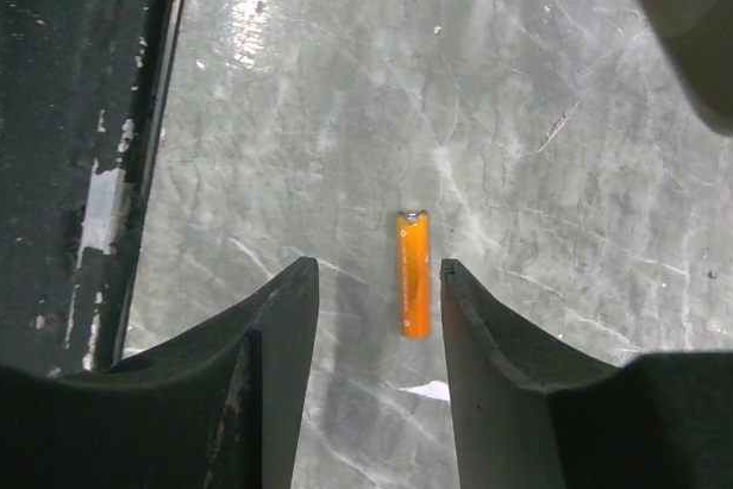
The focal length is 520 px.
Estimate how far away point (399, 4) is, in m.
0.165
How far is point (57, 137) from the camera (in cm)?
16.9
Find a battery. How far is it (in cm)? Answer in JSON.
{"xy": [413, 220], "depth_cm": 17.1}
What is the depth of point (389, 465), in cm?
19.3
